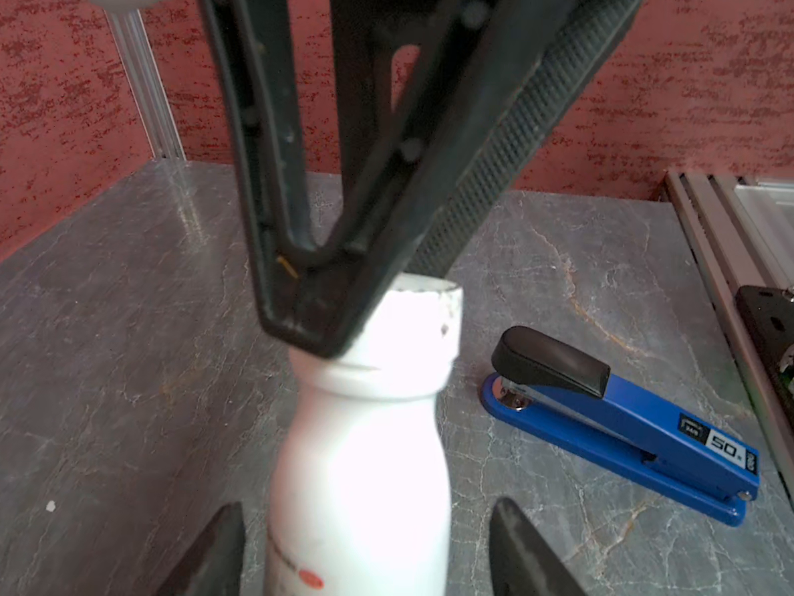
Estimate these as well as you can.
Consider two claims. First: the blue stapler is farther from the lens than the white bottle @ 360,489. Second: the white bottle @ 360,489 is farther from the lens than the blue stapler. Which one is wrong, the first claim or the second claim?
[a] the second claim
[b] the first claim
[a]
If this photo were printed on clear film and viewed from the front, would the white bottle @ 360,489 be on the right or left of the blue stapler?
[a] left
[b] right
[a]
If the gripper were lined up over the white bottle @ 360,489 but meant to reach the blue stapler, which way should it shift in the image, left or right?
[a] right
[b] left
[a]
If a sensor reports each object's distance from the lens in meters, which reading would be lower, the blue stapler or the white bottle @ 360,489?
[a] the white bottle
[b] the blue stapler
[a]
